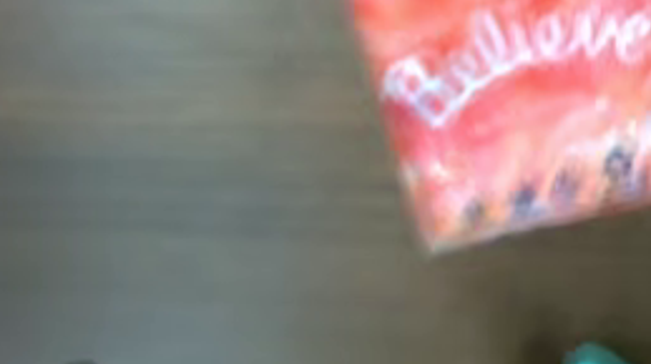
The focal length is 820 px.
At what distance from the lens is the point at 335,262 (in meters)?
0.179

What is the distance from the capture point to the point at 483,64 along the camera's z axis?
129 millimetres

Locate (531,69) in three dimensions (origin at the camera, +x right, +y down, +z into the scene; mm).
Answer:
(33, -18, 128)

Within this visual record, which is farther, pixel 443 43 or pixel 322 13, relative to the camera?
pixel 322 13

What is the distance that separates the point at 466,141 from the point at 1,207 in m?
0.112

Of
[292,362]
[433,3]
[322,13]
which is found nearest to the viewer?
[433,3]

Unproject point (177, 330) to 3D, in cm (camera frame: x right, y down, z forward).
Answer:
(-3.2, 3.3, 19.2)

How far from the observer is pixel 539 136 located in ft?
0.431

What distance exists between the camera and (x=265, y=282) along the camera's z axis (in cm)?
18.4

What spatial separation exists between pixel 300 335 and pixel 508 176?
0.236ft

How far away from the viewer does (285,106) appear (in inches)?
6.75

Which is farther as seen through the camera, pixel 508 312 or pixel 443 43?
pixel 508 312

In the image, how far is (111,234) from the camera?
189 mm

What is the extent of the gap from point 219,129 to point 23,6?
4.8 cm

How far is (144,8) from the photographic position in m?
0.172

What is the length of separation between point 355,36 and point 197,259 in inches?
2.42

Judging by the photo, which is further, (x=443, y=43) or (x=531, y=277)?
(x=531, y=277)

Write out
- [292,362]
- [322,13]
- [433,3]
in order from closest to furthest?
1. [433,3]
2. [322,13]
3. [292,362]

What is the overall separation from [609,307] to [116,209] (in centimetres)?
10.8

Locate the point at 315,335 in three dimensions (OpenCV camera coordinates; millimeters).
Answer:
(-1, 34, 185)

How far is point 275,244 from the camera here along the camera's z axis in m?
0.181

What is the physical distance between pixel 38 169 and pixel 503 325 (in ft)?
0.350

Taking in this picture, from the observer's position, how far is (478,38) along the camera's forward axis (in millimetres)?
128
